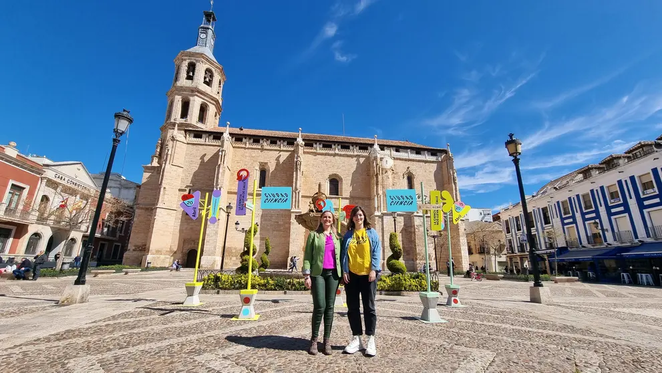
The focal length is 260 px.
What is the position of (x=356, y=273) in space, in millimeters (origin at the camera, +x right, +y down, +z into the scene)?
(300, 1030, 3098)

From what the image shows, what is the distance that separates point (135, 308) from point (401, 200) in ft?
26.8

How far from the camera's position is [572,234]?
71.2 ft

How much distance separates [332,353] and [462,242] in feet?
78.2

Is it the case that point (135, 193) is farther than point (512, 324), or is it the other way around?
point (135, 193)

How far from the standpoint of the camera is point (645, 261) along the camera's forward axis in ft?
53.9

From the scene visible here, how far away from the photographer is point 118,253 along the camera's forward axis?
2883 cm

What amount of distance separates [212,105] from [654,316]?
34623 millimetres

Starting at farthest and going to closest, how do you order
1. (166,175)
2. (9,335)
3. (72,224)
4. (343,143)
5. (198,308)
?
1. (343,143)
2. (166,175)
3. (72,224)
4. (198,308)
5. (9,335)

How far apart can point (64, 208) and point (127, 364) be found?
77.5 feet

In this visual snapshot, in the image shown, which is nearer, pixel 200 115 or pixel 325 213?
pixel 325 213

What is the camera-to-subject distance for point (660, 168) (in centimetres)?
1612

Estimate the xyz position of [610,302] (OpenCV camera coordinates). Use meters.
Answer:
(8.84, 3.67, 8.30)

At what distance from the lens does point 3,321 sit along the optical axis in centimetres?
445

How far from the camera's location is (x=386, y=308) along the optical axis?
21.1ft

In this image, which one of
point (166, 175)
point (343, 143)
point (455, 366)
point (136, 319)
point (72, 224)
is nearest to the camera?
point (455, 366)

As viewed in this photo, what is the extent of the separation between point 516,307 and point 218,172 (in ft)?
74.0

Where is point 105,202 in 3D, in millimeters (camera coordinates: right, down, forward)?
(-20074, 1459, 23375)

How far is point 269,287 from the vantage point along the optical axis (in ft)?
29.8

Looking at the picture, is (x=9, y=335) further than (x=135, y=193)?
No

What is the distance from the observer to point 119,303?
20.9 feet

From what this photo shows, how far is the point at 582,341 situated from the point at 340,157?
972 inches

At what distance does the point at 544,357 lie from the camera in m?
2.97
